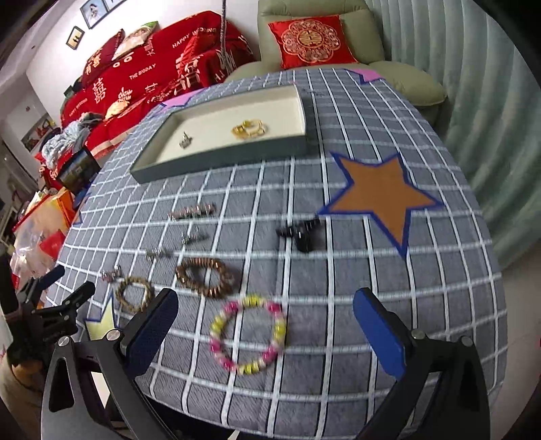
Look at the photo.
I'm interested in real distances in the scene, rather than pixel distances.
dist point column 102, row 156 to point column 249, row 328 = 182.4 cm.
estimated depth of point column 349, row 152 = 25.0 cm.
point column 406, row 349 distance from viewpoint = 5.5 cm.
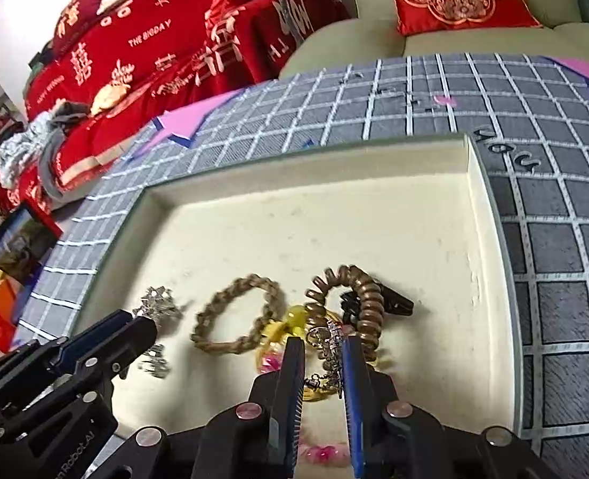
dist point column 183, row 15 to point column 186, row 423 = 168.4 cm.
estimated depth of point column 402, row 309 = 15.7 cm.
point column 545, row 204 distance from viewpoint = 17.1 cm.
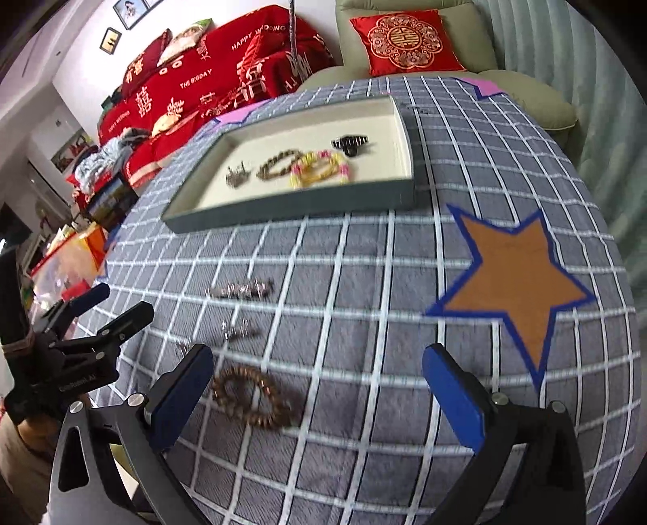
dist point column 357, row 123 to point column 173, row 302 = 33.1 cm.
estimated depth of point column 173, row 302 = 23.1 cm.
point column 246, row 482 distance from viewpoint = 12.4 cm.
